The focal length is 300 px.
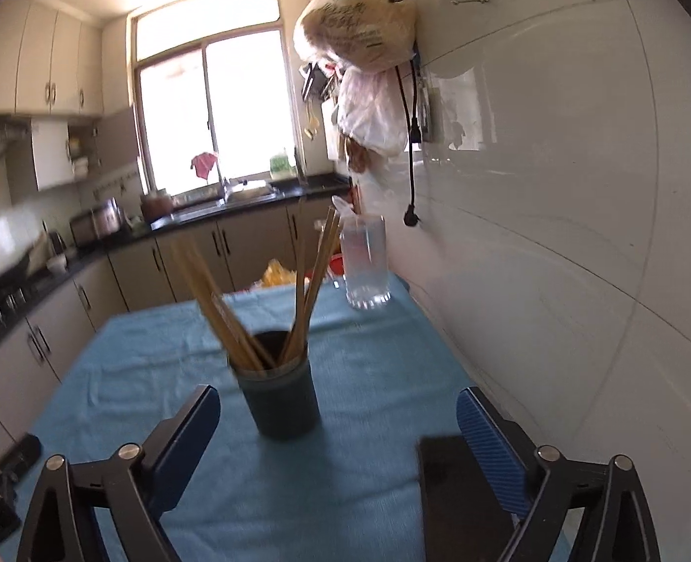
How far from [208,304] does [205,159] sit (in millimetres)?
1719

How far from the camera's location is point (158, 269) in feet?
4.76

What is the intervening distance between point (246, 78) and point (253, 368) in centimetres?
213.4

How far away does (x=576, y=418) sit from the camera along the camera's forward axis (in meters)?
0.27

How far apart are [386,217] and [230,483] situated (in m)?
0.91

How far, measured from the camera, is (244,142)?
185.0 cm

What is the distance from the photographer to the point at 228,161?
6.166ft

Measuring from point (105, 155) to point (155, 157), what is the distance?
419 mm

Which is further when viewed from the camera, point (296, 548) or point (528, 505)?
point (296, 548)

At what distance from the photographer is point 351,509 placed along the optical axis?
0.689 ft

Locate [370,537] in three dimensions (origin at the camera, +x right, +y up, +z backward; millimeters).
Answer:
(23, -209, -181)

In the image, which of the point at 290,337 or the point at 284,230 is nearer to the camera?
the point at 290,337

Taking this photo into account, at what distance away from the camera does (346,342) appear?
0.45 metres

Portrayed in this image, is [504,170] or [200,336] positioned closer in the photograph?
[504,170]

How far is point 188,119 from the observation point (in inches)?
67.35

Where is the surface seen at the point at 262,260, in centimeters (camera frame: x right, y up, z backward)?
(-43.8, 11.3, -155.3)

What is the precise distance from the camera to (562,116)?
0.24m
